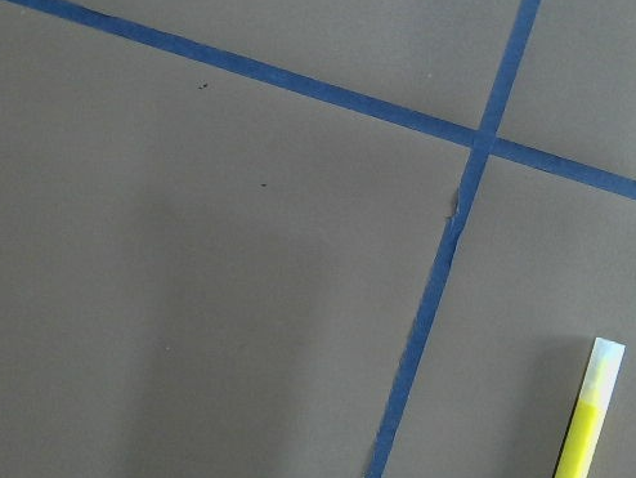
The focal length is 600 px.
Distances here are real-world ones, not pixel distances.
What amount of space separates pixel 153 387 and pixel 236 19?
8.41 inches

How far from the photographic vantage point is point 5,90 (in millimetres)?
352

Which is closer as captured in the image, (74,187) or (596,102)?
(596,102)

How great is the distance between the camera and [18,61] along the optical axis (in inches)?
13.83

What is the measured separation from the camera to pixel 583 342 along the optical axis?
32.4 centimetres

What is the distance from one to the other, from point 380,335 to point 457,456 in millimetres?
81

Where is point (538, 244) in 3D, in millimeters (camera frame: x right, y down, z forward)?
(123, 3, 325)

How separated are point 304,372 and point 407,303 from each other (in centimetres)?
7.0

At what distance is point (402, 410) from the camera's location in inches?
13.12

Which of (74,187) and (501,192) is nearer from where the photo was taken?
(501,192)

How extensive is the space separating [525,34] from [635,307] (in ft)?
0.536

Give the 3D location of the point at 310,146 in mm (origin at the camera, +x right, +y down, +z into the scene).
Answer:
(-4, -52, 336)

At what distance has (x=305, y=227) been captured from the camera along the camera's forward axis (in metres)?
0.337

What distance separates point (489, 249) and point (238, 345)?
15.2 centimetres

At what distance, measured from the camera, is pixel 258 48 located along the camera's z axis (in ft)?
1.111

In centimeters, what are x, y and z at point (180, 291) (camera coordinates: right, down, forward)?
(-7.8, 3.0, 34.4)

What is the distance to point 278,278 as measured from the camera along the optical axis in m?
0.339

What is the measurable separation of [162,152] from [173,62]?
5.1cm

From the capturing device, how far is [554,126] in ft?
1.063

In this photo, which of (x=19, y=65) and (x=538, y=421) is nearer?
(x=538, y=421)

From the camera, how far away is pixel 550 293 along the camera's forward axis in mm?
325
